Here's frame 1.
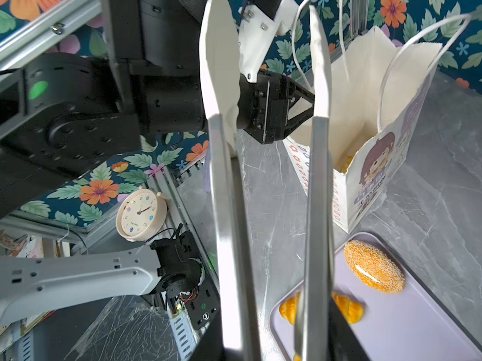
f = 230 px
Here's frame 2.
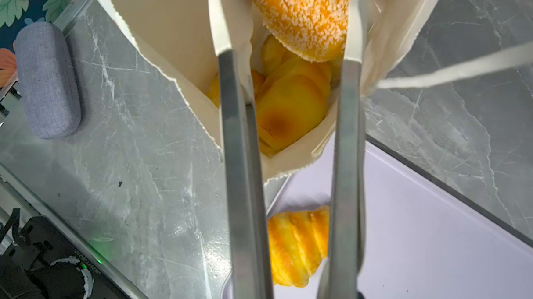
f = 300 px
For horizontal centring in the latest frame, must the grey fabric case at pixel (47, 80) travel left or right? right
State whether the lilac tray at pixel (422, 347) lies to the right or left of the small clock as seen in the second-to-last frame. right
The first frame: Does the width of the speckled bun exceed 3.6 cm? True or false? true
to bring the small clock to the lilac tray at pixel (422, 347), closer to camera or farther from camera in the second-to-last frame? closer
